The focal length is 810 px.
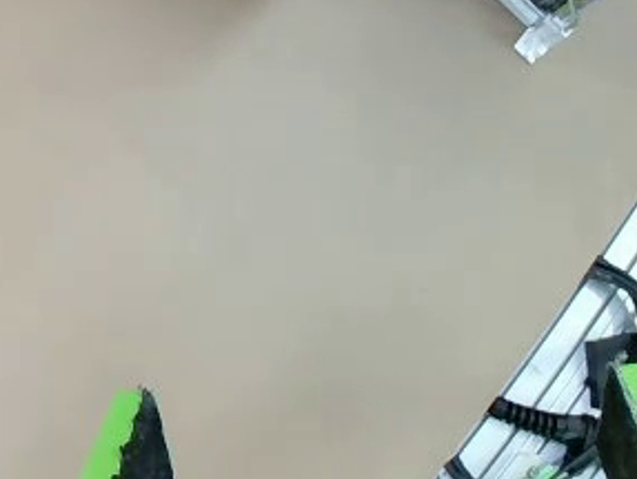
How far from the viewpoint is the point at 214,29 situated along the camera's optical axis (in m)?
0.47

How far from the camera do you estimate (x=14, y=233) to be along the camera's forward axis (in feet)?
1.46

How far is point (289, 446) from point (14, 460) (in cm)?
16.3

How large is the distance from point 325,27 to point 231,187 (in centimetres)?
11.5

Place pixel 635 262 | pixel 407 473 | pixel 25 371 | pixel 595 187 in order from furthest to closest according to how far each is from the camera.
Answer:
pixel 635 262 → pixel 595 187 → pixel 407 473 → pixel 25 371

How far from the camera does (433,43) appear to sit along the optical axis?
19.66 inches

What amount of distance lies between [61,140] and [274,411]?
0.20 metres

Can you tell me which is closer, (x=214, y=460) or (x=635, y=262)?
(x=214, y=460)

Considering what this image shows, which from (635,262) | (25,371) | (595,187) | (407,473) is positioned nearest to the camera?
(25,371)

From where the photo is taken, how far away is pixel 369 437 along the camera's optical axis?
1.578 feet

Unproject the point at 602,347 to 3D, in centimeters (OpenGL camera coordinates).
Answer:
(24.6, -9.6, -66.7)

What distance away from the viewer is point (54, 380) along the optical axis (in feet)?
1.46

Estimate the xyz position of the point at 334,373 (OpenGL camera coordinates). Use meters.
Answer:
(0.009, -0.081, -0.478)

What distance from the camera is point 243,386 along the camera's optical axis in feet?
1.53

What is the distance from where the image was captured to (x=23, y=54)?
44.8cm

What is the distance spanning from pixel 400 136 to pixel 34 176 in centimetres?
22.2

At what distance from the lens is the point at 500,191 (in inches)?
19.85

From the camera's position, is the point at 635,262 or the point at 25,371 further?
the point at 635,262

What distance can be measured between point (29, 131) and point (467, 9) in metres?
0.29

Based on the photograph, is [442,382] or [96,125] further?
[442,382]

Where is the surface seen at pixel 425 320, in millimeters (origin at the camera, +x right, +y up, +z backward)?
(65, -50, -491)

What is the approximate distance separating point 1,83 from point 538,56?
1.120 ft

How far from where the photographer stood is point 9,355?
441 millimetres
